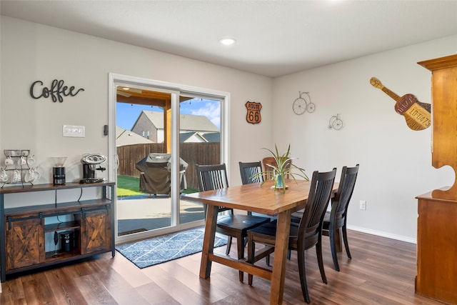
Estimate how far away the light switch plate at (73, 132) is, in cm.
308.4
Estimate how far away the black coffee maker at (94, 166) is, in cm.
305.1
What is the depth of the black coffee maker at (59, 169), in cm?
285.0
